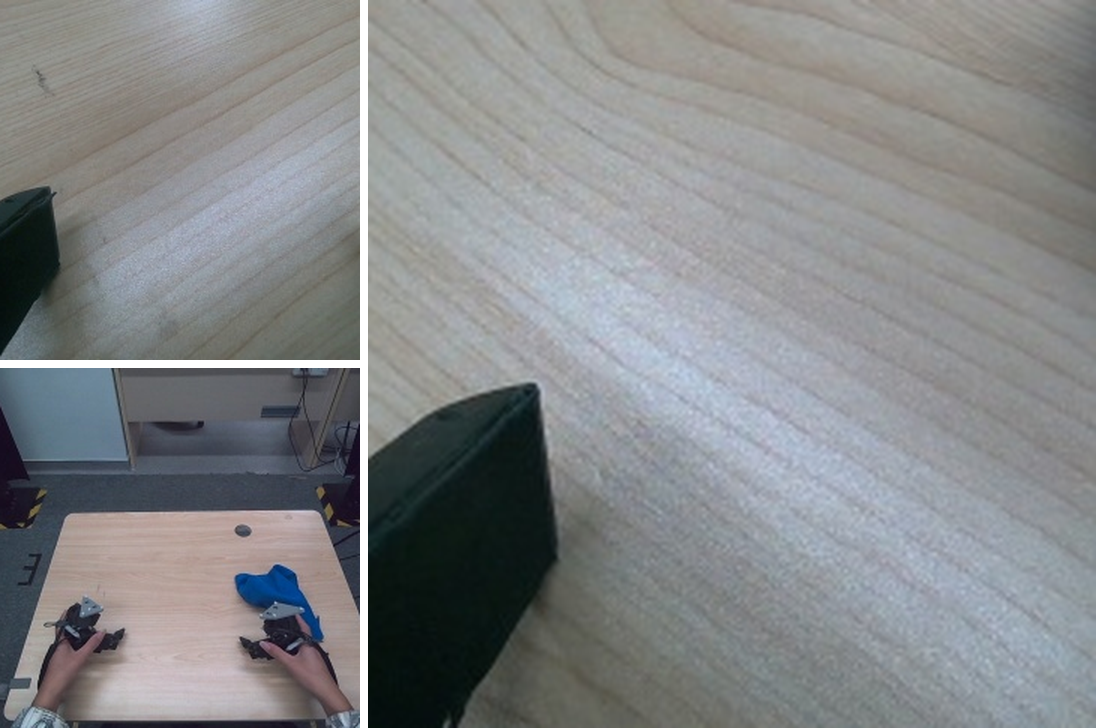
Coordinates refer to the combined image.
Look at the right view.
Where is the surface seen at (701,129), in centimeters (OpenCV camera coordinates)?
(-0.5, -4.1, 13.3)

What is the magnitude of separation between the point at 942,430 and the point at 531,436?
54 mm

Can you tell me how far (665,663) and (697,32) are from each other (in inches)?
4.42

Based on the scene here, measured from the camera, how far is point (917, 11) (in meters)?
0.141

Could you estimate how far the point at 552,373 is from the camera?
0.114m

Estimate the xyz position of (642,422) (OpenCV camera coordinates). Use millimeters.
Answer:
(-12, 8, 109)

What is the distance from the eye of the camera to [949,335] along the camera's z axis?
0.355 ft

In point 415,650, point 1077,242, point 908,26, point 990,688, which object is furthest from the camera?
point 908,26

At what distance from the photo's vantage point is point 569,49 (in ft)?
0.479

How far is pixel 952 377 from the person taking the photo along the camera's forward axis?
0.105m

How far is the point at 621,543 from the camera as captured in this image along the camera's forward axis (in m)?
0.101

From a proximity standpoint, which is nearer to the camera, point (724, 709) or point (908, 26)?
point (724, 709)

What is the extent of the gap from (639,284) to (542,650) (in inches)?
2.12

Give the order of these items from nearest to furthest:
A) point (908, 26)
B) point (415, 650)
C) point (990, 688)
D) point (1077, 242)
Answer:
point (415, 650) → point (990, 688) → point (1077, 242) → point (908, 26)

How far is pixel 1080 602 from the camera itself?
89mm

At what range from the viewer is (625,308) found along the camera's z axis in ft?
0.387

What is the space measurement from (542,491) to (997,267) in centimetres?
7.4

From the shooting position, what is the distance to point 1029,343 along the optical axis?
10.6cm

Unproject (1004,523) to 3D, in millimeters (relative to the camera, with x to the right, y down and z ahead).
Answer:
(36, 21, 95)

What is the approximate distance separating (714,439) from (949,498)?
3.3 cm

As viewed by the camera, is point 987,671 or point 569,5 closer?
point 987,671

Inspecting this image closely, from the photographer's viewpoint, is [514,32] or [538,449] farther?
[514,32]
